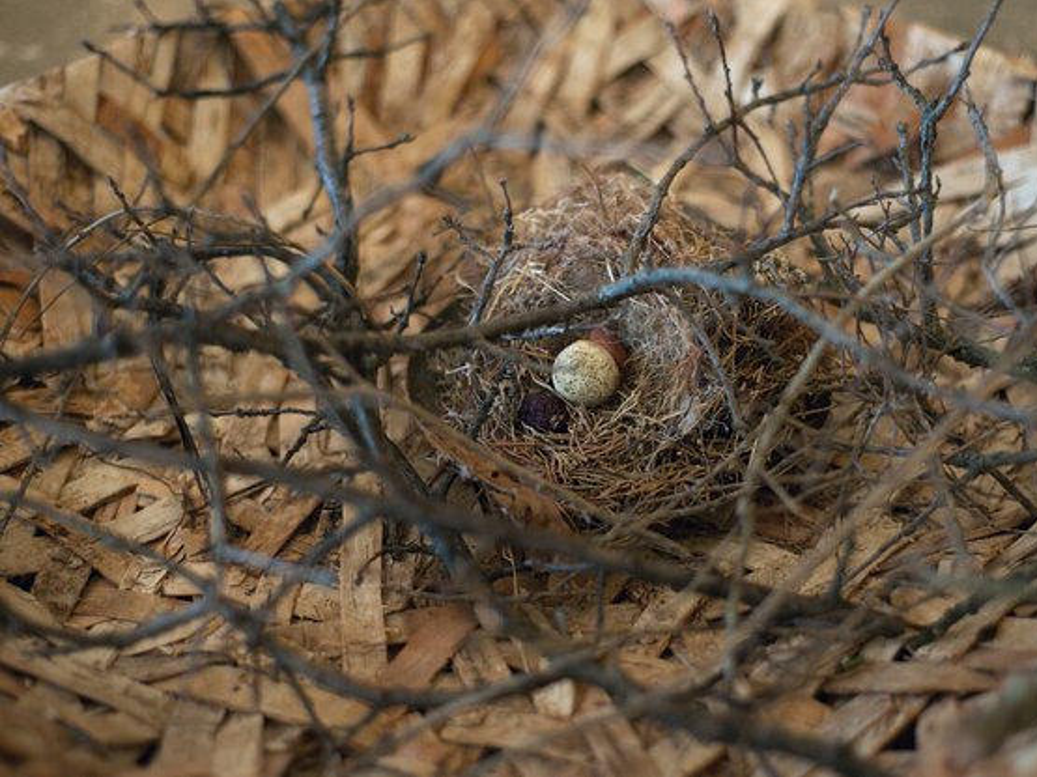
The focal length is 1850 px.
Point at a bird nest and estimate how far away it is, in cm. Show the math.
Position in the image: (662, 370)
Edges: (471, 299), (808, 430)
Size in pixels = sqrt((808 - 471)**2 + (430 - 299)**2) = 362 px
Actual size ~ 11.0 cm
Distance = focal length * actual size / size in pixels = 1850 * 11.0 / 362 = 56.2 cm
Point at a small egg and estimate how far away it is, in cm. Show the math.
Position in the image: (585, 374)
Edges: (557, 359), (617, 387)
Size in pixels = sqrt((617 - 557)**2 + (387 - 359)**2) = 66 px
Actual size ~ 2.0 cm
Distance = focal length * actual size / size in pixels = 1850 * 2.0 / 66 = 56.1 cm
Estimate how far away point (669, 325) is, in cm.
57.1
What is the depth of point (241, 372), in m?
0.638
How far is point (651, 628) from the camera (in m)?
0.525
